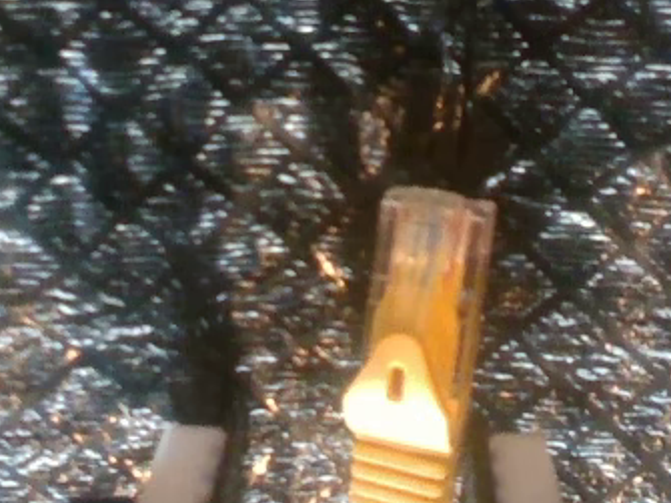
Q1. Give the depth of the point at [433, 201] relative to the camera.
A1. About 12.6 cm from the camera.

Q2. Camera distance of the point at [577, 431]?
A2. 14.9 cm.

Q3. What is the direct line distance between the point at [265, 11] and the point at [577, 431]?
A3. About 6.6 cm.

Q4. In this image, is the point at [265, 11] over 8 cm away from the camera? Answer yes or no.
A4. yes

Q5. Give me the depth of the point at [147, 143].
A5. 12.5 cm.

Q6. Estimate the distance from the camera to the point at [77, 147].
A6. It's roughly 12.4 cm from the lens.

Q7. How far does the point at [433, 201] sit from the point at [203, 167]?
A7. I'd say 2.4 cm.

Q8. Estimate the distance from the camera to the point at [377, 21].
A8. It's about 11.9 cm away.

